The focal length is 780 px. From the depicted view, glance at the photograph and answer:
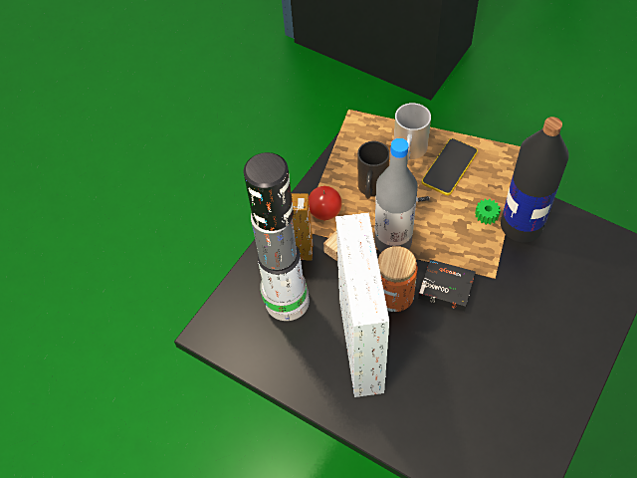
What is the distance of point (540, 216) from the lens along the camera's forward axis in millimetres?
1485

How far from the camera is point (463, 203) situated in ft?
5.301

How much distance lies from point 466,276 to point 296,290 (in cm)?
34.0

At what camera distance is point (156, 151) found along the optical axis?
9.329ft

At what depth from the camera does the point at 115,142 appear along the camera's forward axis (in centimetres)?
287.4

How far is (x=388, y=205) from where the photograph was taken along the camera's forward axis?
55.60 inches

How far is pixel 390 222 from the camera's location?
4.772 ft

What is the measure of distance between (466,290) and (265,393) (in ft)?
1.400

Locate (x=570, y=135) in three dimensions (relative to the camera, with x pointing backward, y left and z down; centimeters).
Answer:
(-280.5, -92.3, -37.7)

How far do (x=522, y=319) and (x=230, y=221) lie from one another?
4.581 feet

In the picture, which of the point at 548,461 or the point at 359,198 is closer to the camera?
the point at 548,461

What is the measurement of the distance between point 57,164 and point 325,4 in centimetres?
112.9

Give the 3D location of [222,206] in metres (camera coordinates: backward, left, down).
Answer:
(-2.698, 0.330, -0.111)

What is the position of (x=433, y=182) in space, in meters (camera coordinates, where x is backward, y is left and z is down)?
(-1.638, -0.244, -0.119)

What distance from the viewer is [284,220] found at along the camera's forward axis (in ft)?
4.001

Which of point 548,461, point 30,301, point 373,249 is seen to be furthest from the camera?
point 30,301

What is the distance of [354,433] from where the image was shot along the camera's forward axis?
1.361 meters

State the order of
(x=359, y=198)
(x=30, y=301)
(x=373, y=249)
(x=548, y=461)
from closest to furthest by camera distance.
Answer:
(x=373, y=249) < (x=548, y=461) < (x=359, y=198) < (x=30, y=301)

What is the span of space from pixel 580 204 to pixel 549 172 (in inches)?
53.75

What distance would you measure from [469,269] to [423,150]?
300 millimetres

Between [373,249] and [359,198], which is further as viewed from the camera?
[359,198]

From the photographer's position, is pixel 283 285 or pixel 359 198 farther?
pixel 359 198

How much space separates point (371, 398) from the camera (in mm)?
1394
